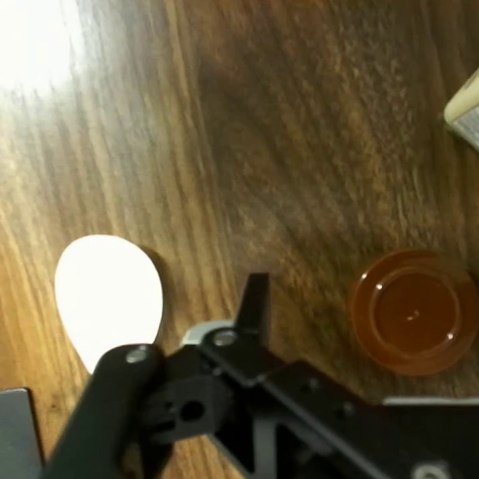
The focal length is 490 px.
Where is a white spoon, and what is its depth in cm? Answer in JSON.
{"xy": [109, 300], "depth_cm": 17.2}
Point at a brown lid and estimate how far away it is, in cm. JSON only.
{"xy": [414, 307], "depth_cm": 16.6}
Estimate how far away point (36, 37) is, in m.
0.176
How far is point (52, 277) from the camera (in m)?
0.181
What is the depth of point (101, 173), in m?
0.178
